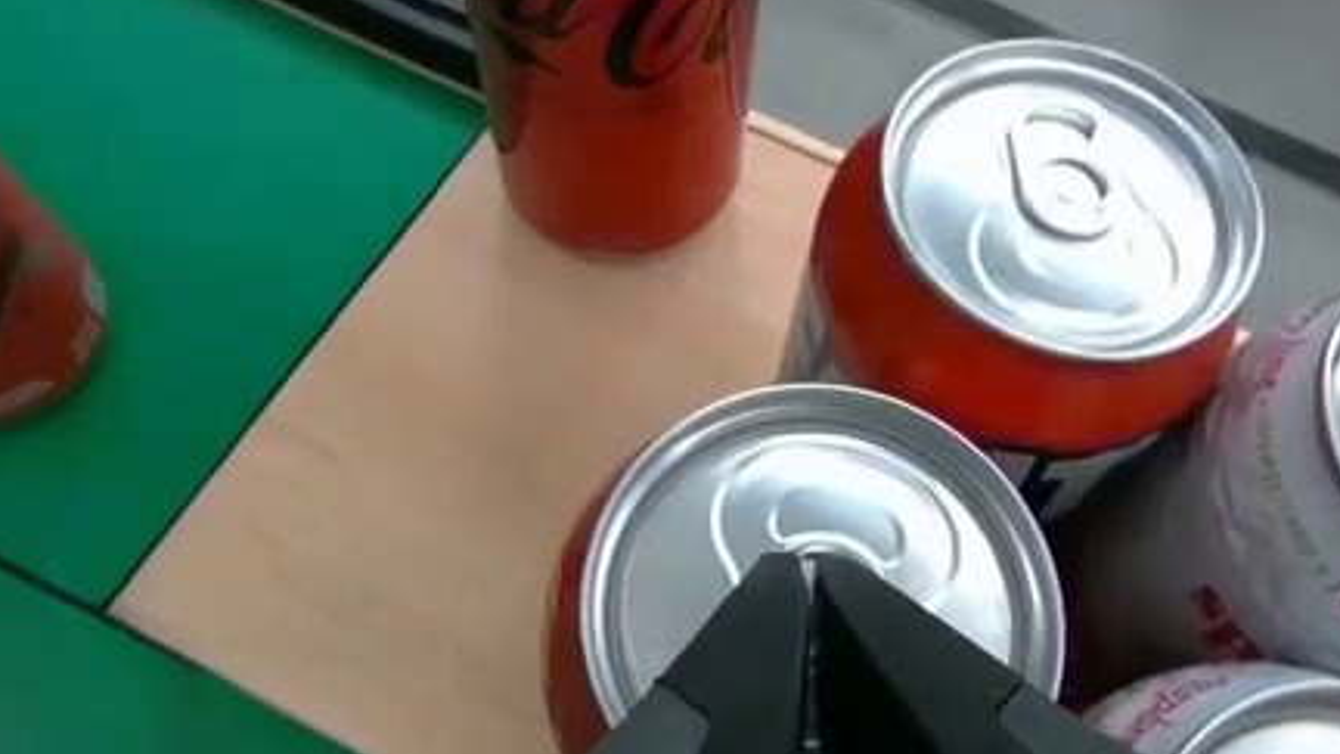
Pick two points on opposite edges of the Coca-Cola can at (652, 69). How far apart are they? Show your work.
True span ≈ 6.0 cm
Edge pixels: (479, 69), (752, 69)
Span in pixels = 752 - 479 = 273 px
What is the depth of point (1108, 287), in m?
0.132
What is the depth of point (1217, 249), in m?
0.136
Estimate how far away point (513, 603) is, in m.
0.231
